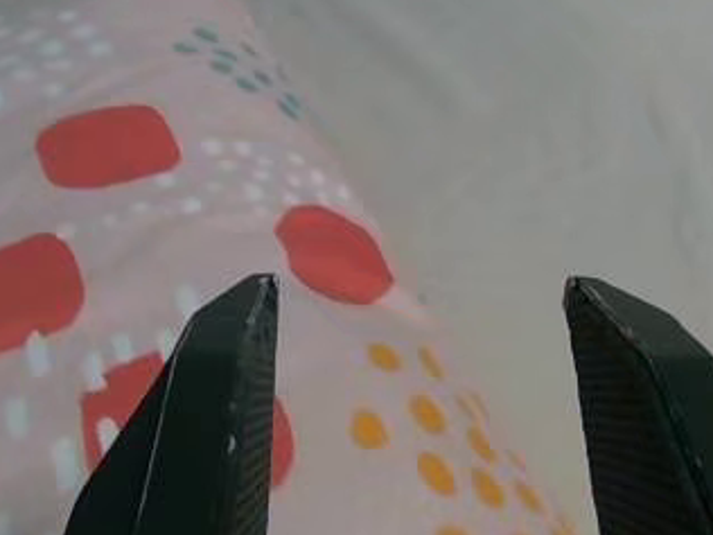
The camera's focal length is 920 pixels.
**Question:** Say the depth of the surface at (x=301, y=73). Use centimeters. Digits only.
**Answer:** 65.8

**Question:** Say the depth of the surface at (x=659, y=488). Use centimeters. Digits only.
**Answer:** 8.4

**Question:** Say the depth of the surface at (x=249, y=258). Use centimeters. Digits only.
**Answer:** 38.8

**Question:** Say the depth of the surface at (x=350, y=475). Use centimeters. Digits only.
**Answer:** 31.3

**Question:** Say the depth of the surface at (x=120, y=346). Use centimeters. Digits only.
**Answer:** 34.2

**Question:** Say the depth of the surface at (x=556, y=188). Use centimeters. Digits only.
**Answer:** 57.6

